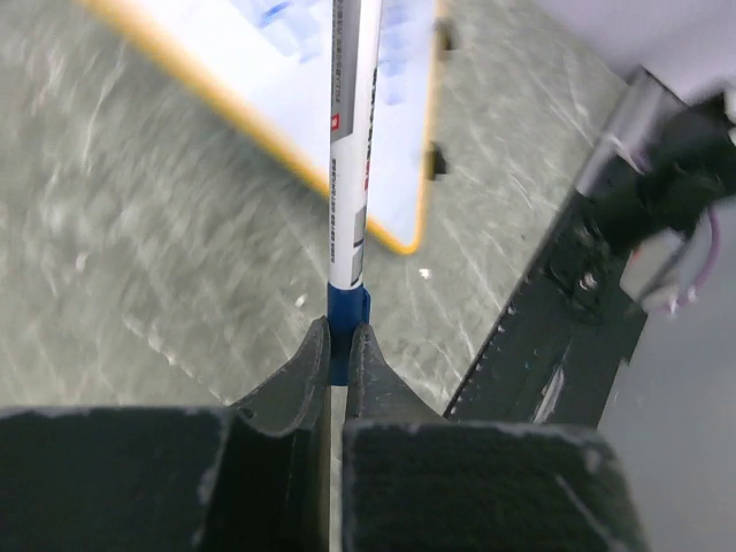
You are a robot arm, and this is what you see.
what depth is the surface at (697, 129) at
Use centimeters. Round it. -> 33 centimeters
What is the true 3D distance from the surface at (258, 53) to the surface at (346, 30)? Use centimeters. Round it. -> 16 centimeters
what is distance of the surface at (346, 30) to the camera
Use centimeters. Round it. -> 9 centimeters
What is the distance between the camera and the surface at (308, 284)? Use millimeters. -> 330 millimeters
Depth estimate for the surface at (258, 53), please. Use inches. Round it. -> 9 inches
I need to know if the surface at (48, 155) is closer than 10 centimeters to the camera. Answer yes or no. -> no
